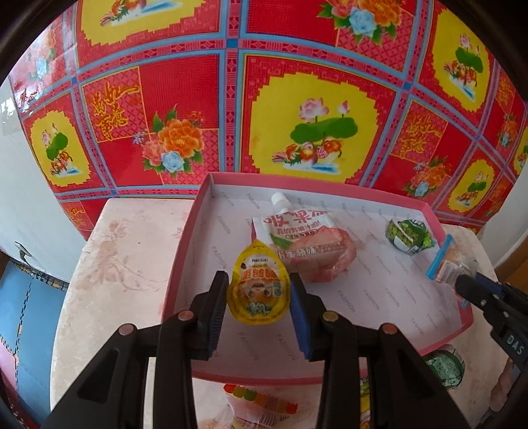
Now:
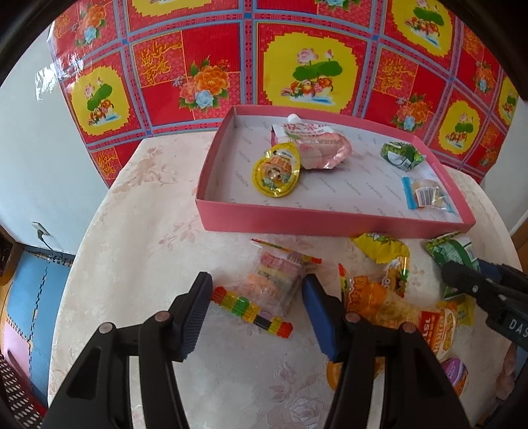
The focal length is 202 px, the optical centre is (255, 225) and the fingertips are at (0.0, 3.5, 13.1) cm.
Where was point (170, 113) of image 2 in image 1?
[134, 174]
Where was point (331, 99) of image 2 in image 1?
[336, 167]
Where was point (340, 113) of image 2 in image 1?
[345, 183]
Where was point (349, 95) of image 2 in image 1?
[360, 162]
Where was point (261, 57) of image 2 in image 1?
[248, 109]
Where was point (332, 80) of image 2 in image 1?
[342, 143]
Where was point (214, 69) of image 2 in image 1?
[183, 124]
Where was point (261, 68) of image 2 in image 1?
[248, 124]
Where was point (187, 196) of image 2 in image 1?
[154, 314]
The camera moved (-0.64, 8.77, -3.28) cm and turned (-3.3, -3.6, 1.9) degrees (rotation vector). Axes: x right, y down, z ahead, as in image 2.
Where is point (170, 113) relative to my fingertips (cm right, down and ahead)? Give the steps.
In image 1: (134, 174)
Lens distortion: too large to triangulate
Depth by eye ~ 21.9 cm
Right of the camera ~ -11.2 cm
Down from the camera ~ -14.8 cm
Offset = (right, down, depth) - fingertips = (-11.2, -14.8, 21.9) - (0.0, 3.5, 13.1) = (-11.2, -18.3, 8.8) cm
Is that point where the fingertips would close? no
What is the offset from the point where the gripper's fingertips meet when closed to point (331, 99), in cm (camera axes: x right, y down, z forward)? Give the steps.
In image 1: (336, 167)
Lens distortion: too large to triangulate
Depth by eye ~ 20.4 cm
Right of the camera ~ 9.4 cm
Down from the camera ~ -15.7 cm
Offset = (right, down, depth) - fingertips = (9.4, -15.7, 20.4) - (0.0, 3.5, 13.1) = (9.4, -19.2, 7.3) cm
Is that point where the fingertips would close? no
